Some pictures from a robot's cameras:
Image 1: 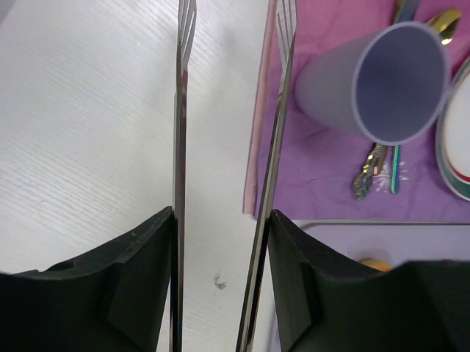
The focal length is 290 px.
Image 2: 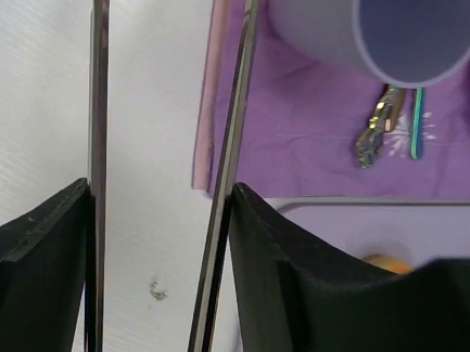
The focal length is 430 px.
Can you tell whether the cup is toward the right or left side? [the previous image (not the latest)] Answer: right
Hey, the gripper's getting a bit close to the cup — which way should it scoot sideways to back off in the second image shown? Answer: left
